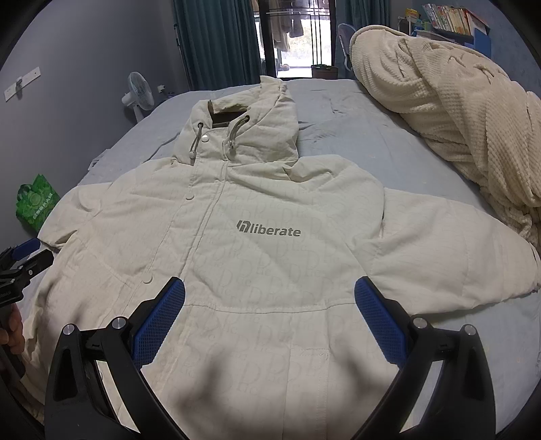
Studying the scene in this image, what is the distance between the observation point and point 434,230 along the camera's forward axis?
0.718ft

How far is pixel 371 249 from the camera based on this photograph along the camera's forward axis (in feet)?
0.70

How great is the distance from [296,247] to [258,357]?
0.430 feet

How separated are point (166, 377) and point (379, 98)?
0.91m

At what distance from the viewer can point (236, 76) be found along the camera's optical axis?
196.3cm

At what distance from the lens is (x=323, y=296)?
0.20m

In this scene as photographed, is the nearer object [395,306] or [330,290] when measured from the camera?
[395,306]

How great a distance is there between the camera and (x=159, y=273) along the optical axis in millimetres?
233

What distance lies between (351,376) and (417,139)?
0.64 metres

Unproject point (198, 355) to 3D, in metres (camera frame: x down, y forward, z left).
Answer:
(0.131, 0.163, 0.071)

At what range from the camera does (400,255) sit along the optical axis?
0.658 feet

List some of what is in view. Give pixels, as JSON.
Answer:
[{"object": "heaped cream waffle-textured blanket", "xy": [456, 101]}]

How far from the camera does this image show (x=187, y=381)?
0.14m

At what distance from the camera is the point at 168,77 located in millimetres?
1884

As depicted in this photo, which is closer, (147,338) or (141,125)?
(147,338)

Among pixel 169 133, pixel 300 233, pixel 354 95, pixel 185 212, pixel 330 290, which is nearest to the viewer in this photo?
pixel 330 290

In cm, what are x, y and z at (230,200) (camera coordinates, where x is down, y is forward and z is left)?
(-3.2, 30.7, 6.2)

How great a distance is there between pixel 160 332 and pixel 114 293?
21.8 cm
